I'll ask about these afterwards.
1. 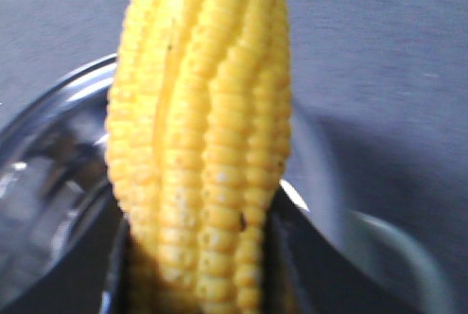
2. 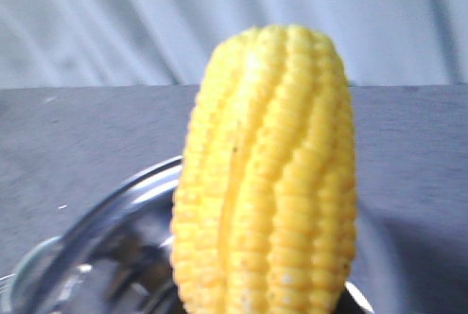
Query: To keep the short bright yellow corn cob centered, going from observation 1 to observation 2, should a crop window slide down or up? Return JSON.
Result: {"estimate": "down"}
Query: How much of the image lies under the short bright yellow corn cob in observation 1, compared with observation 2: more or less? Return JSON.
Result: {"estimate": "more"}
